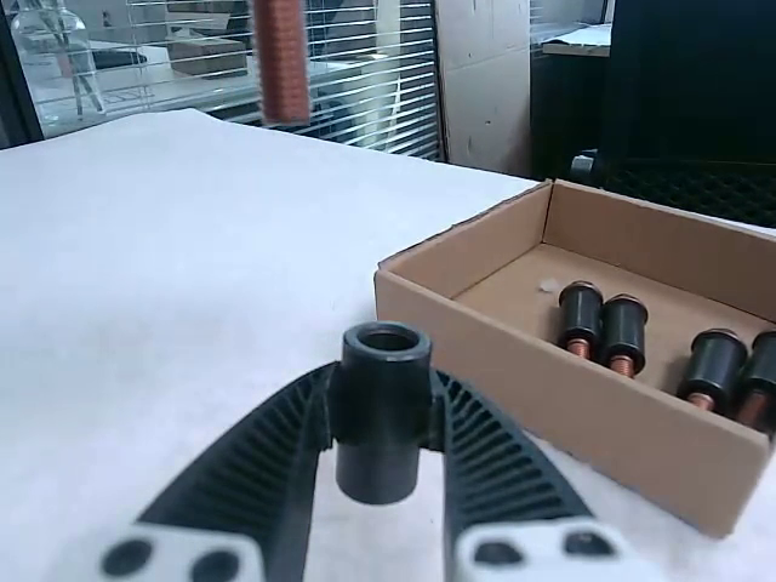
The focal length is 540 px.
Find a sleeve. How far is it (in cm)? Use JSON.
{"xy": [384, 401], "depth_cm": 11.4}
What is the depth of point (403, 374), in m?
0.113
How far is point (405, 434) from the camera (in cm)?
11.8
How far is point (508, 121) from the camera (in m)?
1.667
